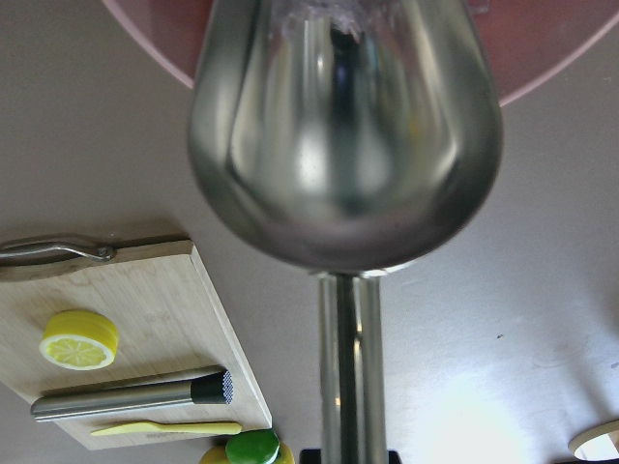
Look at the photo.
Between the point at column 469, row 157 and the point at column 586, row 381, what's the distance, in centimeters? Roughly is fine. around 57 centimeters
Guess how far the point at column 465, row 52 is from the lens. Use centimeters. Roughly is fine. around 14 centimeters
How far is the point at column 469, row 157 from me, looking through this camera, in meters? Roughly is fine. around 0.13 meters
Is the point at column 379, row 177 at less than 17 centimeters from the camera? yes
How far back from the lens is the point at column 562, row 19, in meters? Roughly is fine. around 0.17 meters
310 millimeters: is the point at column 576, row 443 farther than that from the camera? yes
